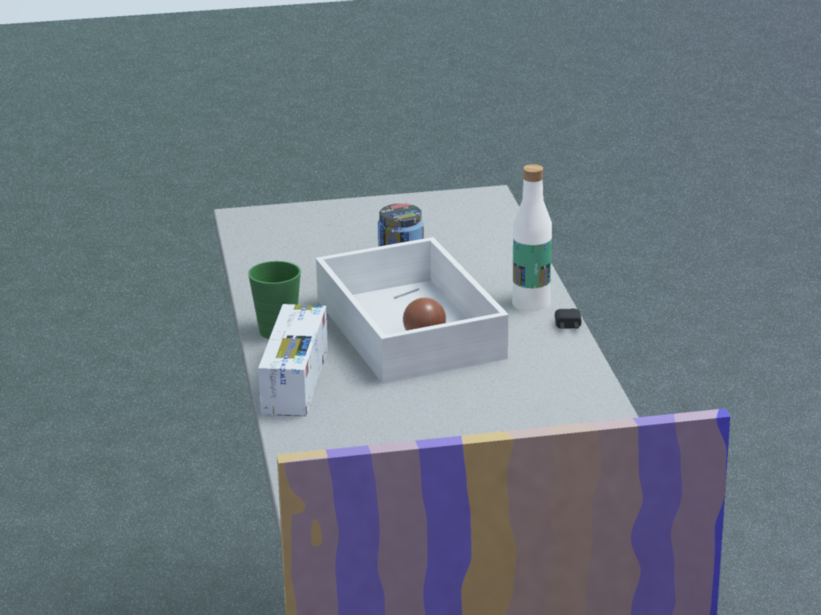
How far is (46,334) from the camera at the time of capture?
494.5 cm

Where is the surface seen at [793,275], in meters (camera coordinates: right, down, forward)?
(1.034, -0.086, 5.185)

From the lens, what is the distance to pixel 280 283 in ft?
9.490

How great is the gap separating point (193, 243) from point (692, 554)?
320.7cm

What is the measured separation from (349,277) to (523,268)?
0.927 ft

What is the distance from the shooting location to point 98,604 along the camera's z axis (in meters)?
3.871

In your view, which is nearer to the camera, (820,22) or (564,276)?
(564,276)

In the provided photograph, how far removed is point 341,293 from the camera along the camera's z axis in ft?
9.618

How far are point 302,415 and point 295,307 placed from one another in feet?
0.693

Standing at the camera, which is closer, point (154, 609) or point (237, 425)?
point (154, 609)

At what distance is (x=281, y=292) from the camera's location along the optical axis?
2902 mm

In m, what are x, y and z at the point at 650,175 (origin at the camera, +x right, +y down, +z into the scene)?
(0.729, -0.400, 5.825)

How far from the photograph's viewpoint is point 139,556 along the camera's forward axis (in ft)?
13.199

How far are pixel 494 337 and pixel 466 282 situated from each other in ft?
0.473

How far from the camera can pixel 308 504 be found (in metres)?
2.284

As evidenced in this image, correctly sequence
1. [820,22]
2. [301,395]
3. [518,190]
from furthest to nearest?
[820,22] > [518,190] > [301,395]

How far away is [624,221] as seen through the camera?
5.525 m

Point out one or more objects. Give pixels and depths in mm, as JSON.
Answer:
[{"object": "ball", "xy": [423, 314], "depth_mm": 2888}, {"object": "plug", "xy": [568, 318], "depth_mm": 2954}]
